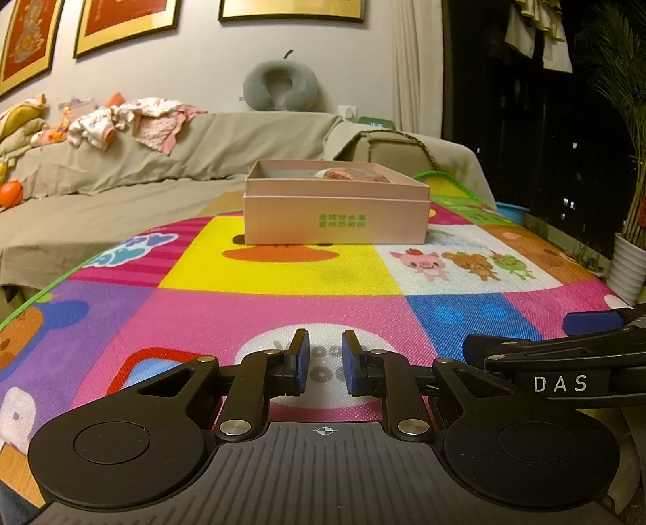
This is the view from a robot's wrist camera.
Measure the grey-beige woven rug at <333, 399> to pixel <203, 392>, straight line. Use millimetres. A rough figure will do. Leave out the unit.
Not in frame

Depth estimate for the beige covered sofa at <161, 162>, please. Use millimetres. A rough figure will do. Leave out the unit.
1106

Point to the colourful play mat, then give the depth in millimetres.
<282, 278>, 257 millimeters

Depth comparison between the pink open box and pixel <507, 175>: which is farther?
pixel <507, 175>

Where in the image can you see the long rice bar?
Not in the image

